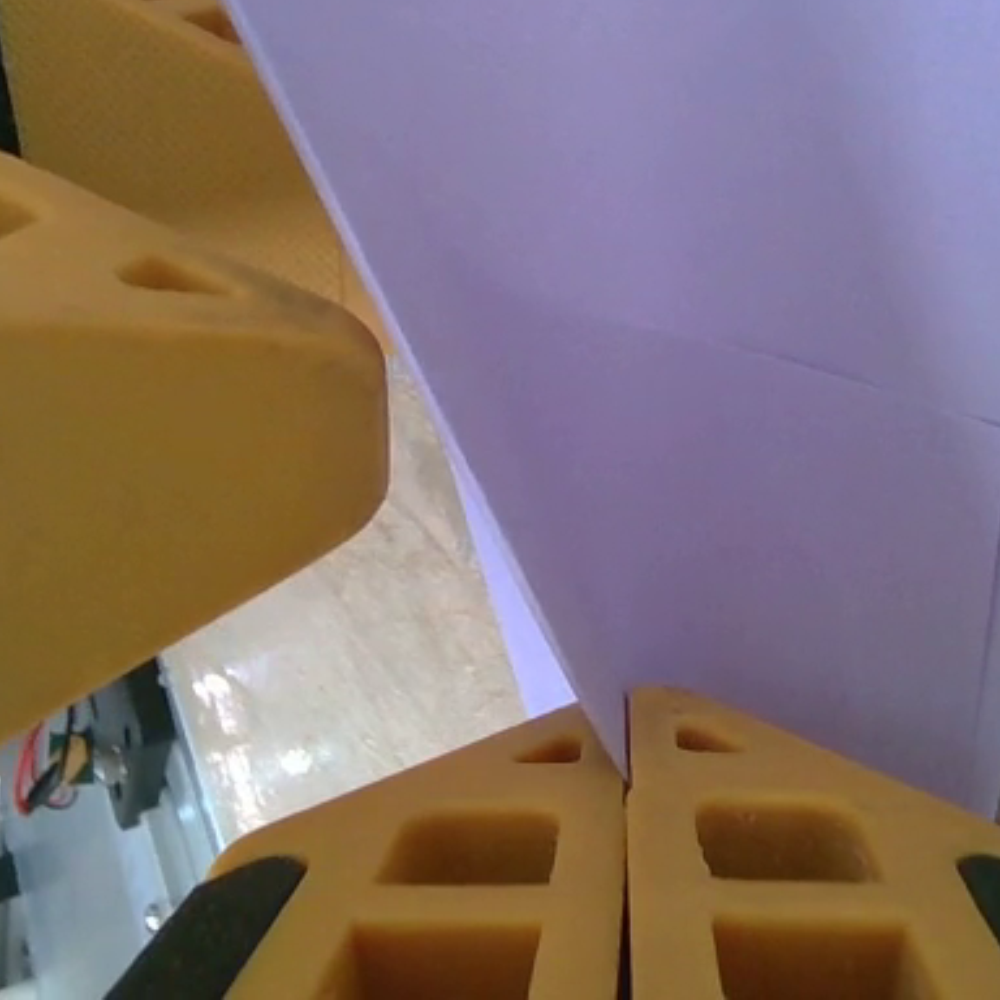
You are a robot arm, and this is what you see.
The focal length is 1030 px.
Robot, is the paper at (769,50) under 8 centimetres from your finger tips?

yes

